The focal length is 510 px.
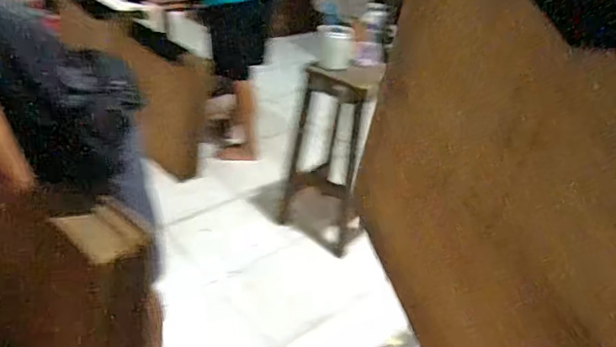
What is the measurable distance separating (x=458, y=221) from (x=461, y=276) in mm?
58

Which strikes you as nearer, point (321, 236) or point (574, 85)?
point (574, 85)

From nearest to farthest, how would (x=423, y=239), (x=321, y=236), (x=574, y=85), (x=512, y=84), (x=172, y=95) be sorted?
1. (x=574, y=85)
2. (x=512, y=84)
3. (x=423, y=239)
4. (x=321, y=236)
5. (x=172, y=95)

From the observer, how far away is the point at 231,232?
89.94 inches

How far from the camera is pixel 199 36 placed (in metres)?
2.45

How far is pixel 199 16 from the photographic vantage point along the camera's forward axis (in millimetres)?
2436

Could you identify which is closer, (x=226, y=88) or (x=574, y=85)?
(x=574, y=85)

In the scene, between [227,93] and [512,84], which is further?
[227,93]

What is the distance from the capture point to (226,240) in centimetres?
221.9

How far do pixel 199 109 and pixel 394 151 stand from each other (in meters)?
2.07

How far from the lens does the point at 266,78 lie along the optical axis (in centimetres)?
254.5

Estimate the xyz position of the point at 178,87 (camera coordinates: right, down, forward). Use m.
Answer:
(-0.643, -0.429, 2.537)

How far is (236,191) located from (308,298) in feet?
2.88

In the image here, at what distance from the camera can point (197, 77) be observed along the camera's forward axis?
2.52 metres

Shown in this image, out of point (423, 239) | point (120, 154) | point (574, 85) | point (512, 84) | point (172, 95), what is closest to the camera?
point (574, 85)

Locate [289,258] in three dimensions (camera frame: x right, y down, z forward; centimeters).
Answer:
(-7.1, 31.6, 190.5)

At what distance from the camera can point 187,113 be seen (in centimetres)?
255.6

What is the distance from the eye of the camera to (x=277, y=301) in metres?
1.82

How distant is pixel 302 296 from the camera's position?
6.027ft

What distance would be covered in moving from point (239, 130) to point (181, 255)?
2.682 ft

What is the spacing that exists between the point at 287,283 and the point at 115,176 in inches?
37.36

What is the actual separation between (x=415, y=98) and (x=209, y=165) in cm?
208.8

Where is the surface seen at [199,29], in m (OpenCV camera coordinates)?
(-0.518, -0.691, 2.441)
